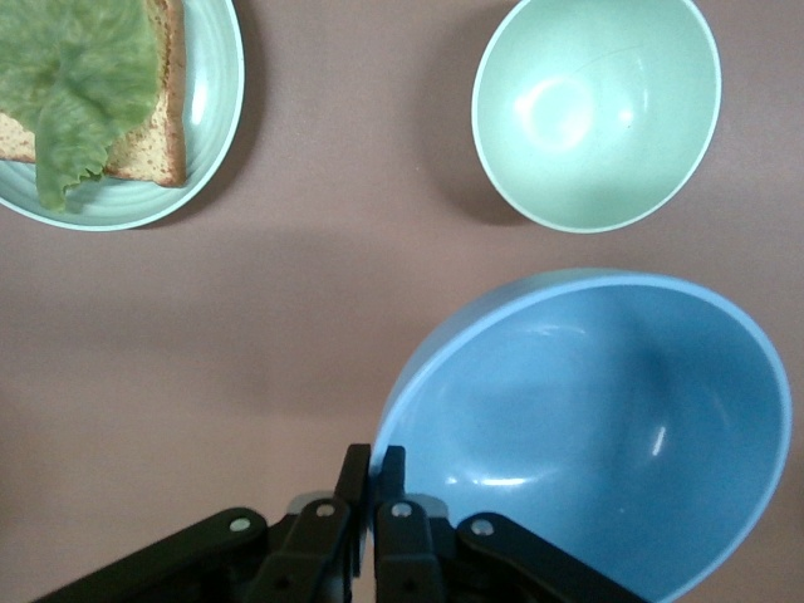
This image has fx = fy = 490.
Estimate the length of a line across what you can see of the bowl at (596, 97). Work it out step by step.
Physical span ≈ 13.4 cm
Edges: (471, 116), (716, 116)
Apparent span = 716 - 471 = 245 px
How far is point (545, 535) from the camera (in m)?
0.185
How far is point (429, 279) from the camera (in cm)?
34.3
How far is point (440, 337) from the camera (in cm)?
13.7
